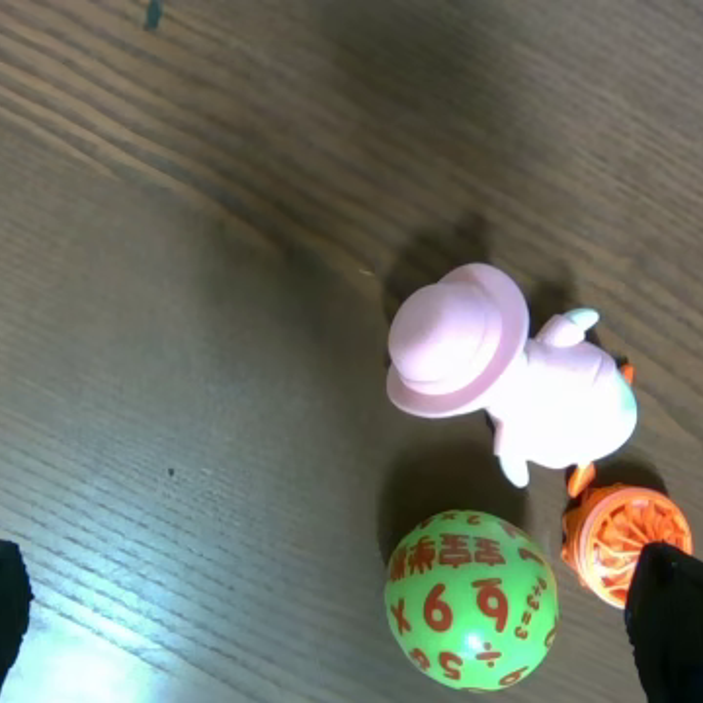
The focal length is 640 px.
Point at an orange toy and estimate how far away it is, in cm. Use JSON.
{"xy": [625, 537], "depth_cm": 26.9}
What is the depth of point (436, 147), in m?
0.288
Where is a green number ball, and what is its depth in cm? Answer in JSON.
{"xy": [471, 600], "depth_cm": 22.0}
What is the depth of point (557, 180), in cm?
29.6
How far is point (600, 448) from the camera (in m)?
0.255
